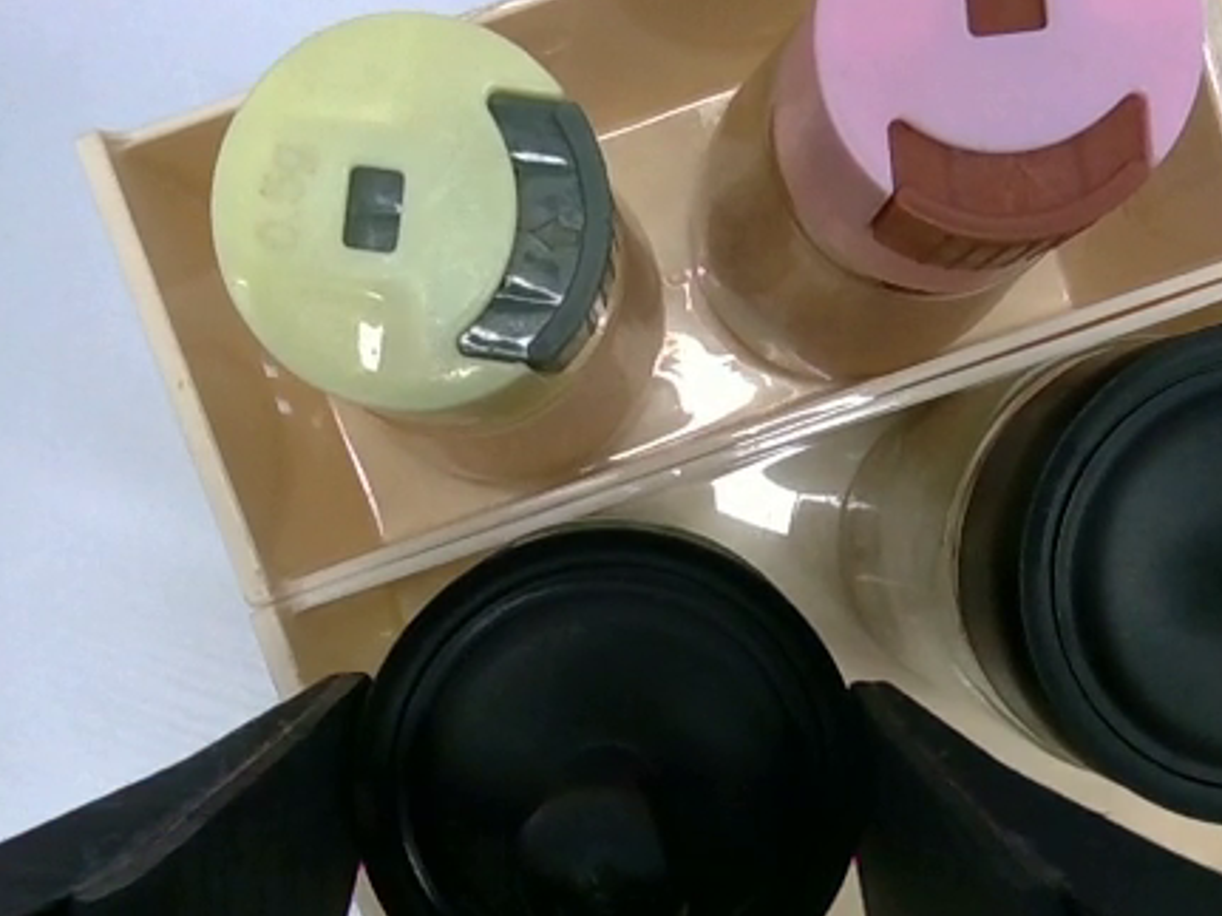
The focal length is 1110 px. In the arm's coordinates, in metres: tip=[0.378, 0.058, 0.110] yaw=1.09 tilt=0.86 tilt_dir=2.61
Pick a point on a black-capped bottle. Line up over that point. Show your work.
Black-capped bottle: at (605, 855)
Where the gripper would land: (610, 703)
Error right in the image ~ -0.001 m
Error up in the image ~ -0.009 m
Image right, in the arm's axes = (cos(yaw), sin(yaw)) = (cos(1.09), sin(1.09)) = (0.462, 0.887)
Image up, in the arm's axes = (-sin(yaw), cos(yaw)) = (-0.887, 0.462)
Move = error right * image right + error up * image up = -0.001 * (0.462, 0.887) + (-0.009) * (-0.887, 0.462) = (0.008, -0.005) m
Target = tip + move = (0.378, 0.058) + (0.008, -0.005) = (0.386, 0.053) m
Length of the move = sqrt(0.008**2 + (-0.005)**2) = 0.009 m
Lined up before the move (within 0.02 m)? 0.009 < 0.02, so yes
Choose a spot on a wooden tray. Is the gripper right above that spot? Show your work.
Wooden tray: at (182, 304)
Where the gripper would land: (610, 703)
Error right in the image ~ -0.064 m
Error up in the image ~ 0.057 m
Image right, in the arm's axes = (cos(yaw), sin(yaw)) = (cos(1.09), sin(1.09)) = (0.462, 0.887)
Image up, in the arm's axes = (-sin(yaw), cos(yaw)) = (-0.887, 0.462)
Move = error right * image right + error up * image up = -0.064 * (0.462, 0.887) + 0.057 * (-0.887, 0.462) = (-0.080, -0.030) m
Target = tip + move = (0.378, 0.058) + (-0.080, -0.030) = (0.298, 0.028) m
Length of the move = sqrt((-0.080)**2 + (-0.030)**2) = 0.085 m
Lined up (within 0.02 m)? 0.085 >= 0.02, so no
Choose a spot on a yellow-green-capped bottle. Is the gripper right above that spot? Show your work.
Yellow-green-capped bottle: at (395, 208)
Where the gripper would land: (610, 703)
Error right in the image ~ -0.025 m
Error up in the image ~ 0.059 m
Image right, in the arm's axes = (cos(yaw), sin(yaw)) = (cos(1.09), sin(1.09)) = (0.462, 0.887)
Image up, in the arm's axes = (-sin(yaw), cos(yaw)) = (-0.887, 0.462)
Move = error right * image right + error up * image up = -0.025 * (0.462, 0.887) + 0.059 * (-0.887, 0.462) = (-0.064, 0.005) m
Target = tip + move = (0.378, 0.058) + (-0.064, 0.005) = (0.314, 0.063) m
Length of the move = sqrt((-0.064)**2 + 0.005**2) = 0.064 m
Lined up (within 0.02 m)? 0.064 >= 0.02, so no
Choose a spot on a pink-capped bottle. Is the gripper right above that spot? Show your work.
Pink-capped bottle: at (1005, 38)
Where the gripper would land: (610, 703)
Error right in the image ~ 0.044 m
Error up in the image ~ 0.079 m
Image right, in the arm's axes = (cos(yaw), sin(yaw)) = (cos(1.09), sin(1.09)) = (0.462, 0.887)
Image up, in the arm's axes = (-sin(yaw), cos(yaw)) = (-0.887, 0.462)
Move = error right * image right + error up * image up = 0.044 * (0.462, 0.887) + 0.079 * (-0.887, 0.462) = (-0.050, 0.076) m
Target = tip + move = (0.378, 0.058) + (-0.050, 0.076) = (0.328, 0.134) m
Length of the move = sqrt((-0.050)**2 + 0.076**2) = 0.091 m
Lined up (within 0.02 m)? 0.091 >= 0.02, so no
